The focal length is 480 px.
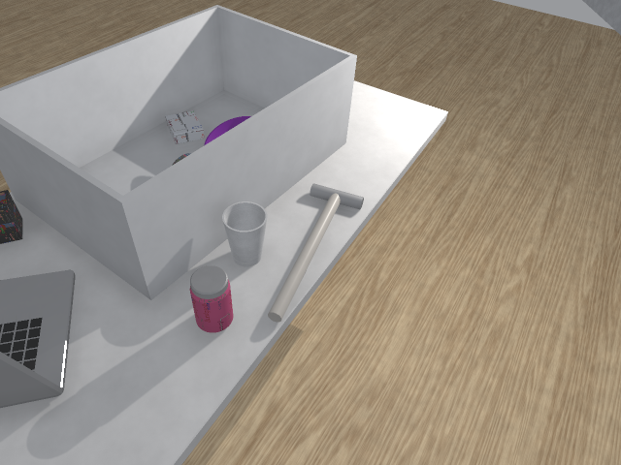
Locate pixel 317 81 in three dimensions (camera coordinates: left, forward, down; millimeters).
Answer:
(-14, 925, -290)

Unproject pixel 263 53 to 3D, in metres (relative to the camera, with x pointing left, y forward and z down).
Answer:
(0.112, 1.146, -0.427)

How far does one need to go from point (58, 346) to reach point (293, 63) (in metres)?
0.760

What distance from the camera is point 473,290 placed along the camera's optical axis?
6.762 ft

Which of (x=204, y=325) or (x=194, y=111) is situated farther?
(x=194, y=111)

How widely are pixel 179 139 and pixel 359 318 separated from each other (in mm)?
1106

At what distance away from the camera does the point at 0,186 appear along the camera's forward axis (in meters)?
2.364

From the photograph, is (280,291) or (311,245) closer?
(280,291)

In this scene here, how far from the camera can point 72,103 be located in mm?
955

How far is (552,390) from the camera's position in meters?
1.748

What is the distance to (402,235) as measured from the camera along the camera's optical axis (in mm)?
2271

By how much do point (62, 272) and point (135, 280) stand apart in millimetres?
137

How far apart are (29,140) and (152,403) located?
0.440m

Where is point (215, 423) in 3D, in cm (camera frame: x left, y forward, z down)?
(31.4, 159.8, 63.7)

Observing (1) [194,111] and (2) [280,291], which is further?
(1) [194,111]

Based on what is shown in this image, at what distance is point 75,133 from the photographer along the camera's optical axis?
99.2cm

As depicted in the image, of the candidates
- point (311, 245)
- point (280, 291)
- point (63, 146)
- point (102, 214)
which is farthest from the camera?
point (63, 146)

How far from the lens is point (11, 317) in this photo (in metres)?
0.756

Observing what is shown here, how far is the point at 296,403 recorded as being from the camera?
166.3cm

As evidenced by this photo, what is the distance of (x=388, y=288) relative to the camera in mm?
2044

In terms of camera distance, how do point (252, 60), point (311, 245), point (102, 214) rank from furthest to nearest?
point (252, 60)
point (311, 245)
point (102, 214)

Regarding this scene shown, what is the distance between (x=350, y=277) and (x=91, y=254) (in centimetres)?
134.7

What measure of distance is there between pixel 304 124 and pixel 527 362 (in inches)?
55.04
